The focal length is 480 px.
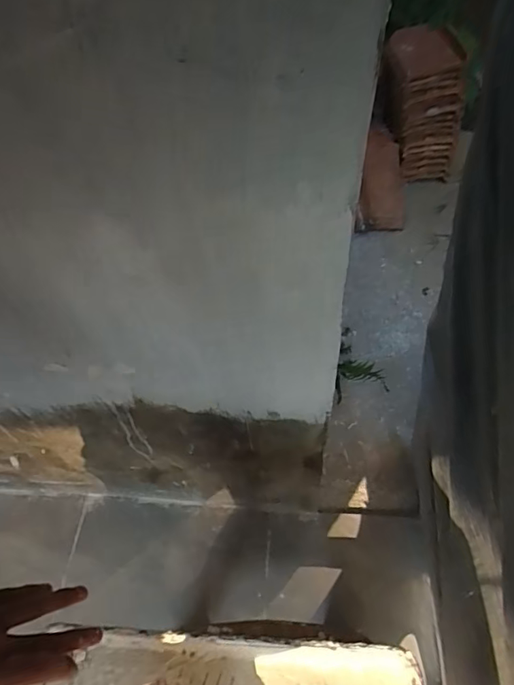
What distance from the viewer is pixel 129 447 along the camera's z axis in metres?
0.828

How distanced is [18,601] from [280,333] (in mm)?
338

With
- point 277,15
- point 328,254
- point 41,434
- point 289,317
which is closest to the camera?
point 277,15

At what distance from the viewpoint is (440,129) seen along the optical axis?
1.451 m

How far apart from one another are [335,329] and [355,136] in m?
0.219

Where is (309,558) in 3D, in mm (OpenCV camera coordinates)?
(103, 422, 940)

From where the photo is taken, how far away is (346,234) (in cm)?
41.6

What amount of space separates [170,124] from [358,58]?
0.444 ft

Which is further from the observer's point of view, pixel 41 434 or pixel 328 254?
pixel 41 434

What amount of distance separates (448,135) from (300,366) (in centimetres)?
122.3

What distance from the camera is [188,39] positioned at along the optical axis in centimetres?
29.9

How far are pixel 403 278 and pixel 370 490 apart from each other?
2.116 feet

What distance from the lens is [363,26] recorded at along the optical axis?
0.289 metres

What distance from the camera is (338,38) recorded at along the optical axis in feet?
0.973

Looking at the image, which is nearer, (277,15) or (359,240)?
(277,15)

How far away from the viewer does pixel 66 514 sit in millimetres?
1034

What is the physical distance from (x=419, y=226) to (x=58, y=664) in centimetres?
142.7

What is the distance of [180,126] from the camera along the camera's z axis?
1.137 ft

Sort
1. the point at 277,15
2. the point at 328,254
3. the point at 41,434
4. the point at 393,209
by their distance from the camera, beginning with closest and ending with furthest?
the point at 277,15, the point at 328,254, the point at 41,434, the point at 393,209

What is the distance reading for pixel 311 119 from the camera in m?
0.329

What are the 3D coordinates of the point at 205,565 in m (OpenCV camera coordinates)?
(-0.102, 0.441, 0.953)

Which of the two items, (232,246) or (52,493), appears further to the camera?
(52,493)

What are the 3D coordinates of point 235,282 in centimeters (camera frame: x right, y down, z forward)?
(-2.1, -5.8, 46.5)
